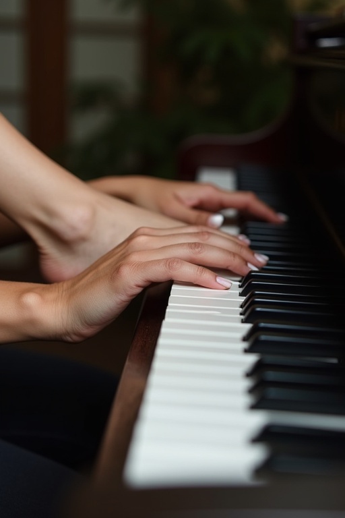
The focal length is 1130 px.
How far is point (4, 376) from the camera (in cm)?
108.0
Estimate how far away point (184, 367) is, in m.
0.745
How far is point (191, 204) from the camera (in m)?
1.211
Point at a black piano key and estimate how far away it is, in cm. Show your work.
Location: (289, 288)
Endpoints: (243, 288), (341, 289)
Size in the image = sqrt((341 - 243)^2 + (289 - 288)^2) = 98 px
True size: about 7.9 cm
Distance = focal length * true size / size in the image = 1130 * 7.9 / 98 = 91.1 cm
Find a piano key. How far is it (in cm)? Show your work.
Location: (290, 314)
Endpoints: (244, 313), (340, 316)
Size in the image = sqrt((340 - 244)^2 + (316 - 313)^2) = 96 px
True size: about 7.2 cm
Distance = focal length * true size / size in the image = 1130 * 7.2 / 96 = 84.8 cm
